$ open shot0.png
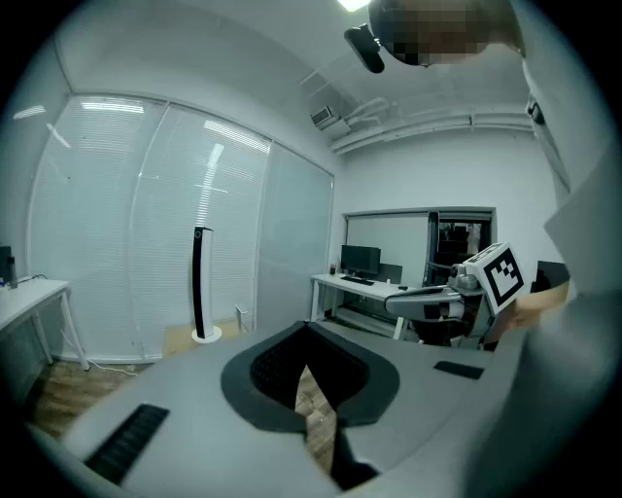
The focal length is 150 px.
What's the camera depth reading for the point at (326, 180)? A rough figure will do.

2.2 m

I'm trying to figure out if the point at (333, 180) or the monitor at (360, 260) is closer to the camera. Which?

the monitor at (360, 260)

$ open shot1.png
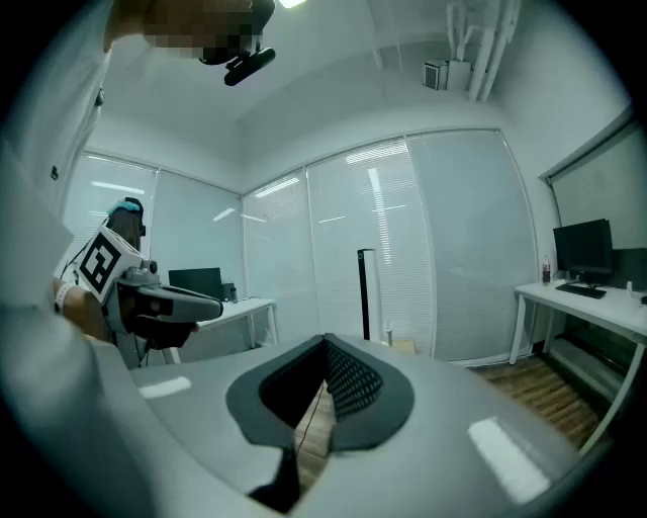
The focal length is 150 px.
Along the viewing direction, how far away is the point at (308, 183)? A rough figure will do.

1.7 m

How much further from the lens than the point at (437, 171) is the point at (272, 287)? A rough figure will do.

0.8 m

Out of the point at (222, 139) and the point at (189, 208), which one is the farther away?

the point at (222, 139)

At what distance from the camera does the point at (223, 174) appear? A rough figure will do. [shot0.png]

1.2 m

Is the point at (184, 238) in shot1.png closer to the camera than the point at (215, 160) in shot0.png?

nope

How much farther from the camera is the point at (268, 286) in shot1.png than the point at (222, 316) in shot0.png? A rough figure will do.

0.7 m

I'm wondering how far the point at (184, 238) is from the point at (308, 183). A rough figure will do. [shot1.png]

1.6 m

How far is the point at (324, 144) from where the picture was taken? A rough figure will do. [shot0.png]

2.1 m

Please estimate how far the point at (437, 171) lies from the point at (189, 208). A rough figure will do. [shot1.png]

2.7 m

